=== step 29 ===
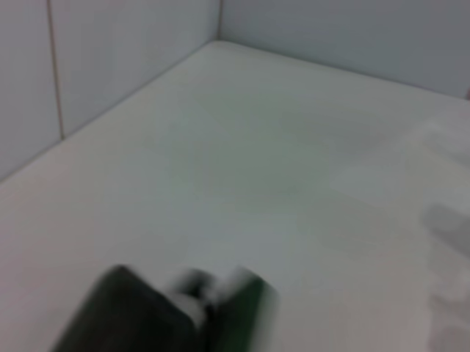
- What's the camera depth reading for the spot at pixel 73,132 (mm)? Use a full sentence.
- The camera is separated from the spot at pixel 73,132 by 433 mm.
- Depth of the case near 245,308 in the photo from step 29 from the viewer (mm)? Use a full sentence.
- From the lens, the case near 245,308 in the photo from step 29 is about 201 mm away.
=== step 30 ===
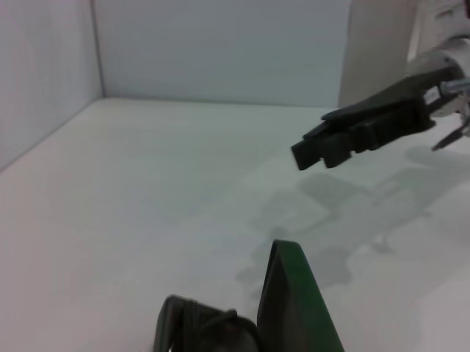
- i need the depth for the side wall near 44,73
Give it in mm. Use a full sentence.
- The estimated depth of the side wall near 44,73 from the camera is 566 mm.
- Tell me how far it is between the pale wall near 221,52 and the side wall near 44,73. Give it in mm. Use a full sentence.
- The direct distance between the pale wall near 221,52 and the side wall near 44,73 works out to 255 mm.
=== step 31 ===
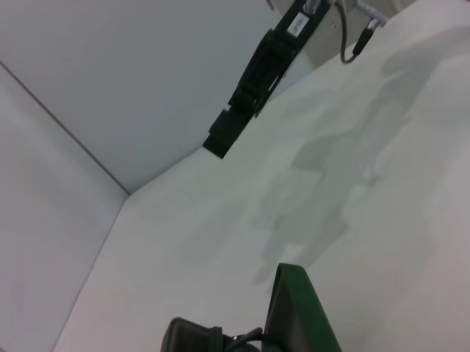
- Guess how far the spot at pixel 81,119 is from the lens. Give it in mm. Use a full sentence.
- As far as I can tell, the spot at pixel 81,119 is 720 mm from the camera.
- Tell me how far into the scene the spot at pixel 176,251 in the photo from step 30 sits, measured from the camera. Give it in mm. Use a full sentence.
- The spot at pixel 176,251 in the photo from step 30 lies at roughly 379 mm from the camera.
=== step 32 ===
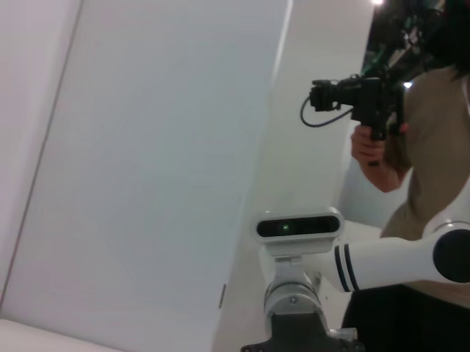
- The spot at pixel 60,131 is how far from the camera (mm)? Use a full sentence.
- From the viewpoint of this photo, the spot at pixel 60,131 is 818 mm away.
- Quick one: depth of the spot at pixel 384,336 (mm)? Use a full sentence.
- In this image, the depth of the spot at pixel 384,336 is roughly 1011 mm.
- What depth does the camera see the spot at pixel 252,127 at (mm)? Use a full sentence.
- The range from the camera to the spot at pixel 252,127 is 831 mm.
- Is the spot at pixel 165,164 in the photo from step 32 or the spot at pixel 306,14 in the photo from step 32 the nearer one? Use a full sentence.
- Of the spot at pixel 165,164 in the photo from step 32 and the spot at pixel 306,14 in the photo from step 32, the camera is closer to the spot at pixel 165,164 in the photo from step 32.
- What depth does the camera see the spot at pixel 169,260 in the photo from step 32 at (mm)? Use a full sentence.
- The spot at pixel 169,260 in the photo from step 32 is at a depth of 809 mm.
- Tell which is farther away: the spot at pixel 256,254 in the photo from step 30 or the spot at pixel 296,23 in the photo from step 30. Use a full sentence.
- In terms of distance to the camera, between the spot at pixel 256,254 in the photo from step 30 and the spot at pixel 296,23 in the photo from step 30 the larger belongs to the spot at pixel 296,23 in the photo from step 30.
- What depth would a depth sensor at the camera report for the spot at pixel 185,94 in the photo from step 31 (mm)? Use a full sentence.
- The range from the camera to the spot at pixel 185,94 in the photo from step 31 is 708 mm.
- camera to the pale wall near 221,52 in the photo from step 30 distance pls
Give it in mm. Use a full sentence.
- The pale wall near 221,52 in the photo from step 30 is at a depth of 681 mm.
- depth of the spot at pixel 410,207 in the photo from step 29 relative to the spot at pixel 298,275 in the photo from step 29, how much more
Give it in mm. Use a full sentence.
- The depth gap between the spot at pixel 298,275 in the photo from step 29 and the farther spot at pixel 410,207 in the photo from step 29 is 85 mm.
